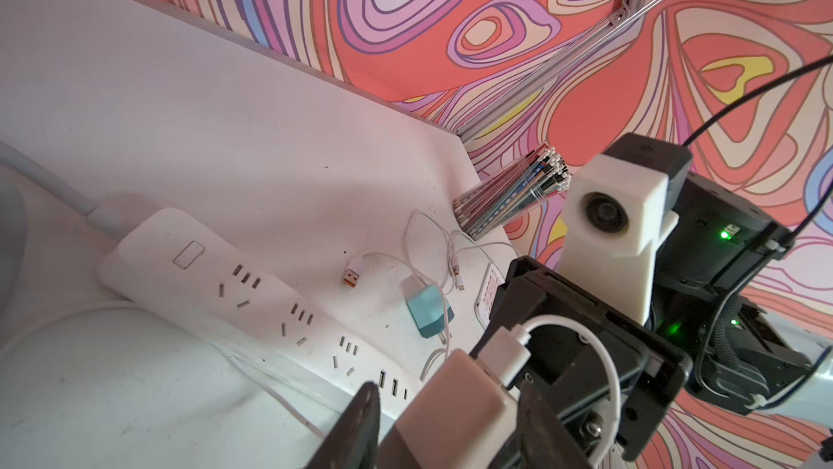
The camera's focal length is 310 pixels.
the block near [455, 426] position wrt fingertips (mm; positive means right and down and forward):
[3, 12, 0]
